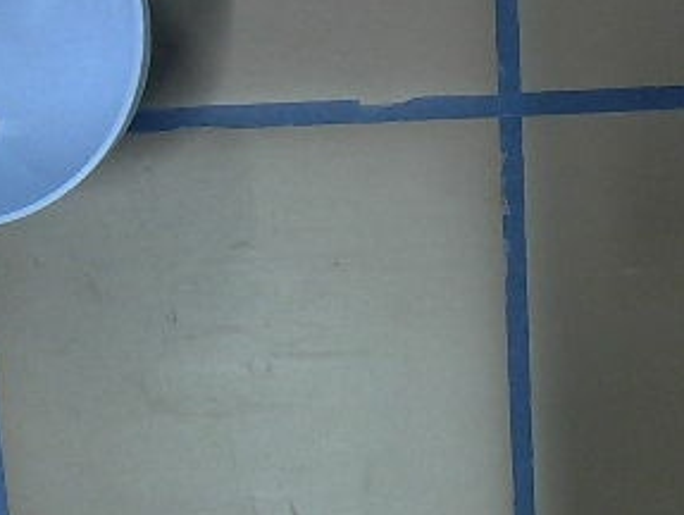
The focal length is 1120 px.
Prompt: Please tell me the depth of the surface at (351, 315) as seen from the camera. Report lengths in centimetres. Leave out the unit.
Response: 50.6

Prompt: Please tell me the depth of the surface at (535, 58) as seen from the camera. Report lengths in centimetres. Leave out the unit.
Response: 47.6

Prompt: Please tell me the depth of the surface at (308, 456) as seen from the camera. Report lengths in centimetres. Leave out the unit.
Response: 52.1

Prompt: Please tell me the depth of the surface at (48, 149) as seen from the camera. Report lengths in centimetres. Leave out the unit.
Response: 49.4

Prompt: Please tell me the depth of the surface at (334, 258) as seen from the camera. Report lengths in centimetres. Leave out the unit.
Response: 50.2

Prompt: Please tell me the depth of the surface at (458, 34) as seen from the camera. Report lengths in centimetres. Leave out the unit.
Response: 47.8

